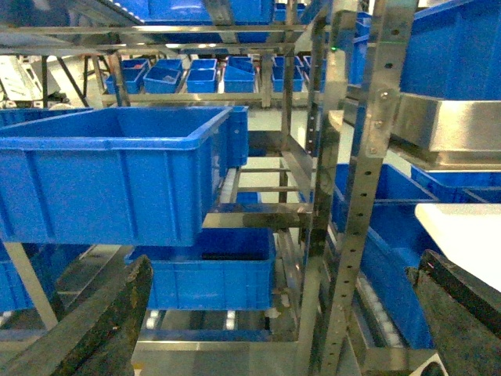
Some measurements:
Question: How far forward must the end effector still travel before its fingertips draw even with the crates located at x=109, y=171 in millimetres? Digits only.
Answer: 330

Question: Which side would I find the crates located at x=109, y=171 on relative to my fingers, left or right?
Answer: left

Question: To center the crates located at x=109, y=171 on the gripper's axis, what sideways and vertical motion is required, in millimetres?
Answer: left by 216, down by 129

